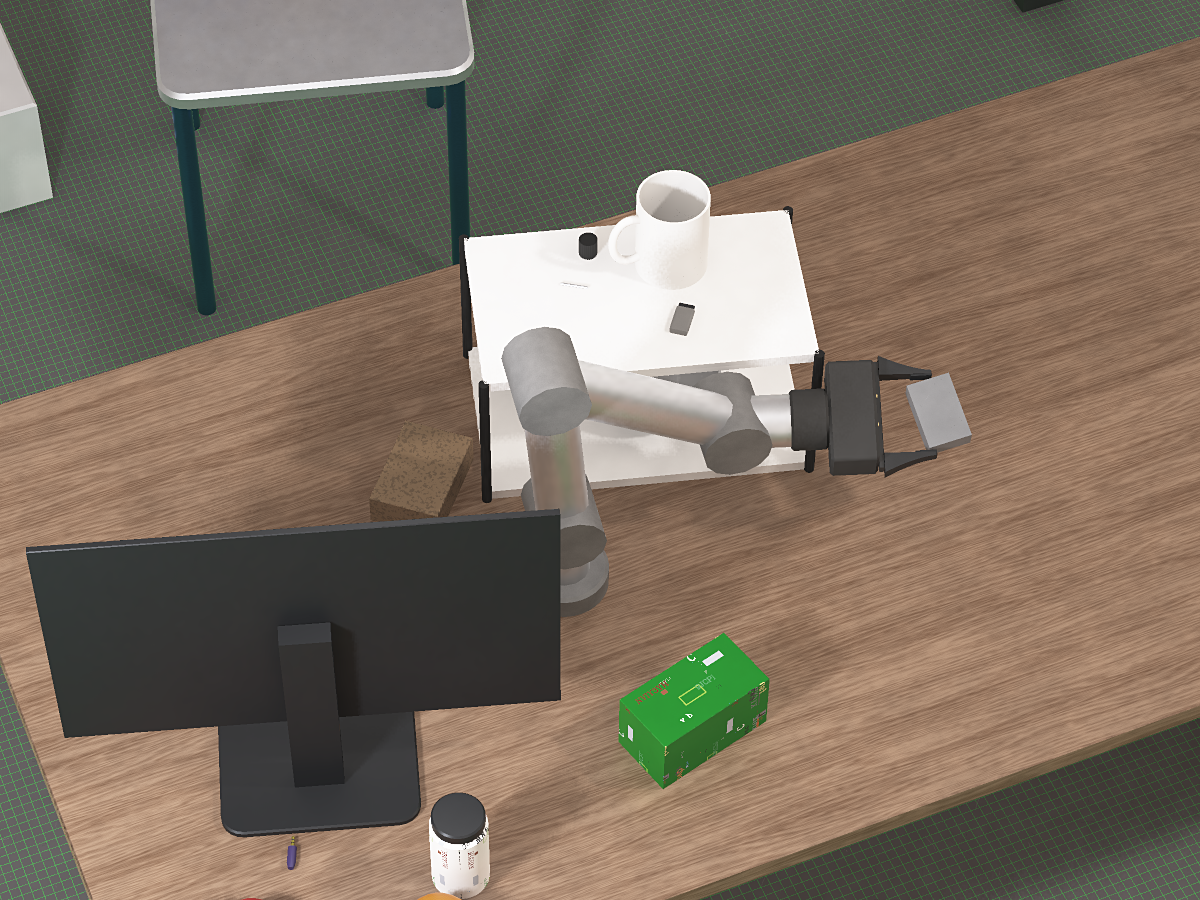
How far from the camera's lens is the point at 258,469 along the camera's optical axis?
3992mm

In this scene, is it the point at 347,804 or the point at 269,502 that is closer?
the point at 347,804

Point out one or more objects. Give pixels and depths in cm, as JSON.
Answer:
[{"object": "monitor", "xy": [305, 650], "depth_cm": 350.0}]

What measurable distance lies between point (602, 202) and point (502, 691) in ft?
5.226

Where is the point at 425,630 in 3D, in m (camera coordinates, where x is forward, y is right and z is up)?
(3.538, -0.184, -0.191)

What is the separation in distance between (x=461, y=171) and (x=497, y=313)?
0.950 m

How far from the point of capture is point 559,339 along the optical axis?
3.594 meters

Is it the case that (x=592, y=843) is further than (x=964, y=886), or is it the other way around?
(x=964, y=886)

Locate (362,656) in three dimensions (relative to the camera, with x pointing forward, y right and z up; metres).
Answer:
(3.564, -0.253, -0.220)

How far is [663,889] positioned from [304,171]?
1.825m

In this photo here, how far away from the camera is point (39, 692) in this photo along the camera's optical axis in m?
3.789

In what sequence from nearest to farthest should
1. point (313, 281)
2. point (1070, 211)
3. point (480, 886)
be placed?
point (480, 886), point (1070, 211), point (313, 281)

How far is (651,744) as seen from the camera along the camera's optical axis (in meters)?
3.675

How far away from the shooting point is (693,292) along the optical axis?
12.764 feet

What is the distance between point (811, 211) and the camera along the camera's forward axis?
13.979ft

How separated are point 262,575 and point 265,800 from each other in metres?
0.361

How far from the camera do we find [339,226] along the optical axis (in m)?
5.060

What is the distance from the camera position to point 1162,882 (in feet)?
14.273
